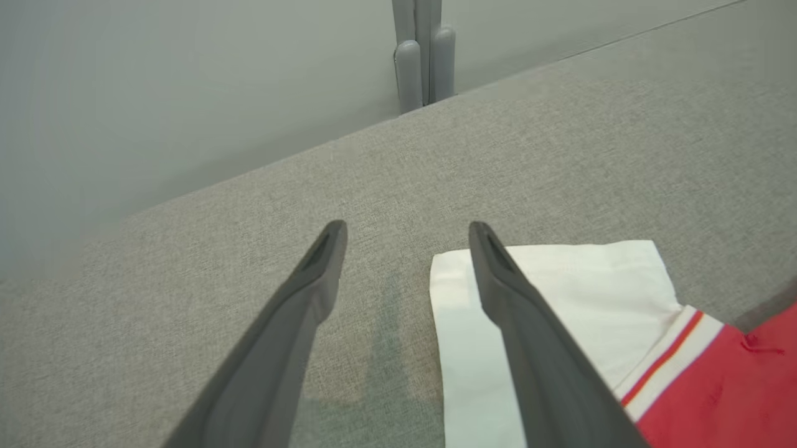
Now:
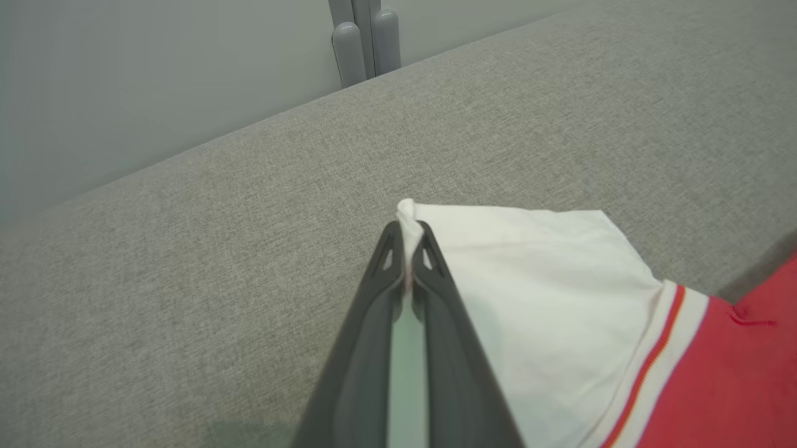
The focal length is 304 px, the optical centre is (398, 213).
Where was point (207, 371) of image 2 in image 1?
[315, 334]
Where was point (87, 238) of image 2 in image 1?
[217, 228]
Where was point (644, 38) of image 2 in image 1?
[692, 77]
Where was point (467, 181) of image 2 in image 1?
[519, 204]
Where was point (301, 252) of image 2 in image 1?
[384, 252]
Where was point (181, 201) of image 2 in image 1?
[289, 204]
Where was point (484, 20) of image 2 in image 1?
[538, 33]
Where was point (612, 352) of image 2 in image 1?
[628, 352]
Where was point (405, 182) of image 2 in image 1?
[467, 201]
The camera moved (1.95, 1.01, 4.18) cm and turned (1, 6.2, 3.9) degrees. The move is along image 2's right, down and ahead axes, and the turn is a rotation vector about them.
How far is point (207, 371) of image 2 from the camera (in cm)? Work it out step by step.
Match in image 1: (315, 334)
Lens distortion: small
Without the rotation = (315, 334) rotated by (-1, -6.2, -3.9) degrees = (287, 351)
Parallax in x = 287 - 207 = 80 px
Pixels from centre = 287 - 398 = -111 px
Depth = (focal length · move right - pixels from centre · move ahead) / parallax = (304 · 1.95 - (-111) · 4.18) / 80 = (592.8 - (-463.98)) / 80 = 1056.78 / 80 = 13.2 cm
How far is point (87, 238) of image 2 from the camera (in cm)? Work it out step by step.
Match in image 1: (217, 228)
Lens distortion: too large to triangulate
Estimated depth ≈ 15.9 cm
